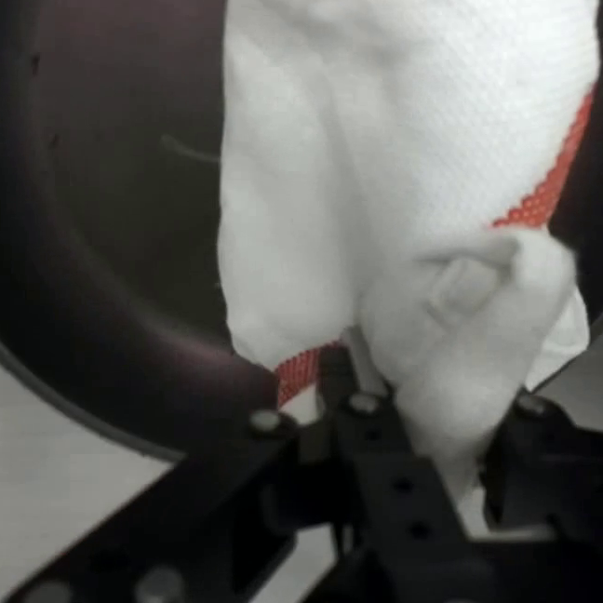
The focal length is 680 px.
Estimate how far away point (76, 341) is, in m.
0.31
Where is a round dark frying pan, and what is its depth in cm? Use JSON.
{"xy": [36, 89], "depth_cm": 28.5}
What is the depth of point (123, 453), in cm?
36.2
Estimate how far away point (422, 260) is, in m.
0.14
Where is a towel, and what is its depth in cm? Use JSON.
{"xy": [412, 71], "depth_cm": 13.4}
